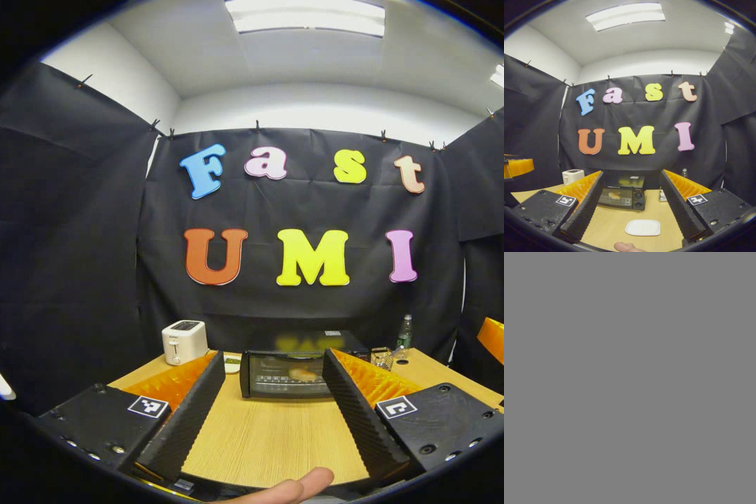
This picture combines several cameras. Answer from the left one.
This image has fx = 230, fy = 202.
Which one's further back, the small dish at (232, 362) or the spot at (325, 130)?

The spot at (325, 130)

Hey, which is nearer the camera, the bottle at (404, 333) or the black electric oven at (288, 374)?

The black electric oven

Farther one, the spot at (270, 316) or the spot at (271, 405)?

The spot at (270, 316)

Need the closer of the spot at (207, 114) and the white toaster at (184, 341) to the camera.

The white toaster at (184, 341)

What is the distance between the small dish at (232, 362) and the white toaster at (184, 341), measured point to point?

About 0.20 metres

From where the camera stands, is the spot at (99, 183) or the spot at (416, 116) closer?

The spot at (99, 183)

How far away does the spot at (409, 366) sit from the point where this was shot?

About 0.52 metres

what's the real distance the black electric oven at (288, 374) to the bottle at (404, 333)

About 0.50 metres

